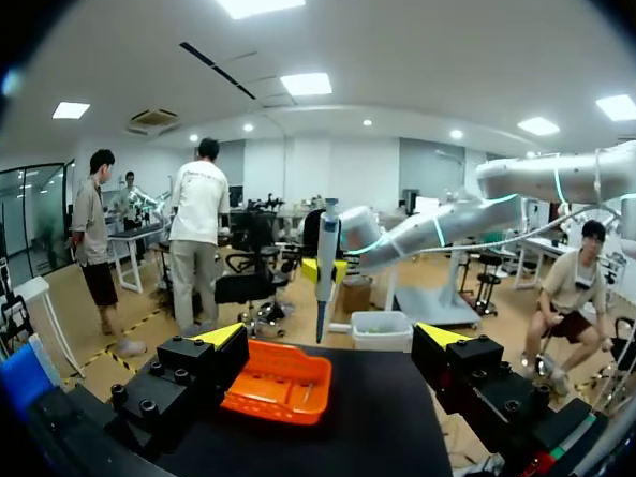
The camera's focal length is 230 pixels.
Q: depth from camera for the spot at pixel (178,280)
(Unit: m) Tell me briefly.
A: The depth is 1.46 metres.
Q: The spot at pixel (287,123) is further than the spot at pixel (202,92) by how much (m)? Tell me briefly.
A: My estimate is 1.66 metres.
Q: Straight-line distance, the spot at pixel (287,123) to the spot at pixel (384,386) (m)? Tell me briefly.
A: I get 4.50 metres.
